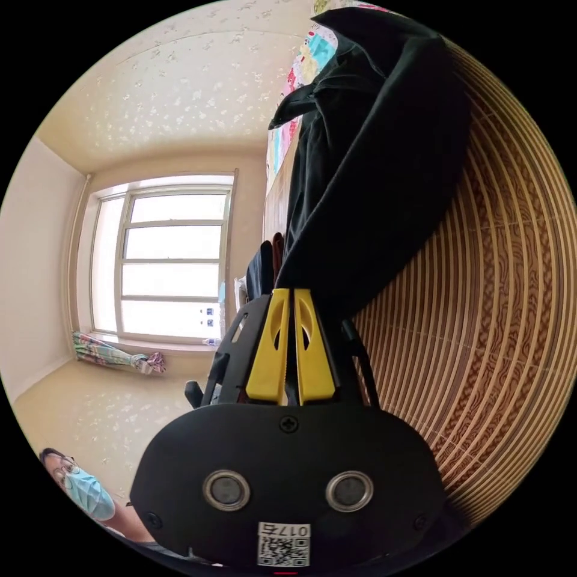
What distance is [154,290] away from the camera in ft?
5.31

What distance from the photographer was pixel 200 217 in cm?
168.7

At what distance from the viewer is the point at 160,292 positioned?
1.64 meters

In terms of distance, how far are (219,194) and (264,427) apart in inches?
87.89

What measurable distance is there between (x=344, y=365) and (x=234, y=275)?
1.65m

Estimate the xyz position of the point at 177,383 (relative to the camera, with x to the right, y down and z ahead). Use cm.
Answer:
(-125.4, 100.3, 151.0)

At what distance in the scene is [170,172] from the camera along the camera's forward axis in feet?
4.25

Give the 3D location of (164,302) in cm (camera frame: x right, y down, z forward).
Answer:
(-143.9, 8.9, 165.7)

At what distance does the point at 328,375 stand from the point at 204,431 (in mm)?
52

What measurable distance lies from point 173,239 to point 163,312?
861 mm

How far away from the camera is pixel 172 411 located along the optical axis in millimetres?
1087

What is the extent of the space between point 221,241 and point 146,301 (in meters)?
1.19

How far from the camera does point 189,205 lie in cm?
163.8

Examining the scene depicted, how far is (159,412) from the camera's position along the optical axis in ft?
3.36

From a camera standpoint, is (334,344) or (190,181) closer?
(334,344)

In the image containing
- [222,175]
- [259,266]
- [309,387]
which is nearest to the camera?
[309,387]

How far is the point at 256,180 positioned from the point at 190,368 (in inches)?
86.92

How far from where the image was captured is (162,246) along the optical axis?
1.60m

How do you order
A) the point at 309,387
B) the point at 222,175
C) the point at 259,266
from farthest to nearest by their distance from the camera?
the point at 222,175
the point at 259,266
the point at 309,387

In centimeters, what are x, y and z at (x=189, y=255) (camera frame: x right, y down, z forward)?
(-112.0, -44.7, 169.4)

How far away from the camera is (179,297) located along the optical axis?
1.69 m

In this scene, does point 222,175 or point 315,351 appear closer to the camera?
point 315,351

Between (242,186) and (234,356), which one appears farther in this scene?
(242,186)
